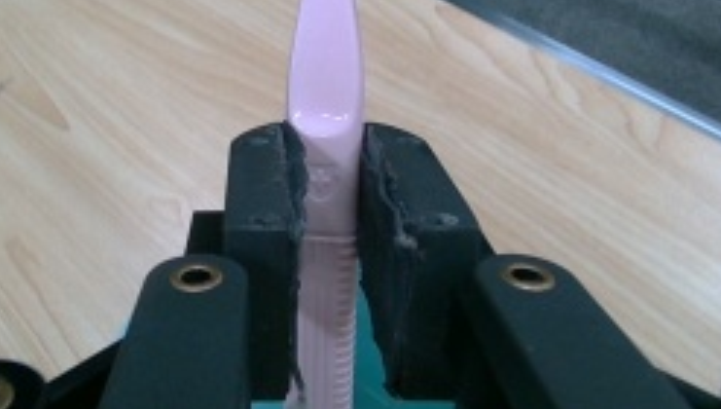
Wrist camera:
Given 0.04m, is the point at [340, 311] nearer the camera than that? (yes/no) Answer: no
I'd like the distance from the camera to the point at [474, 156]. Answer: I'd say 29.4cm.
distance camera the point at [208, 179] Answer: I'd say 28.0cm.
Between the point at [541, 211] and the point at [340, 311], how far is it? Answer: My estimate is 19.9cm.
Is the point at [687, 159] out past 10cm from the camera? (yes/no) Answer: yes
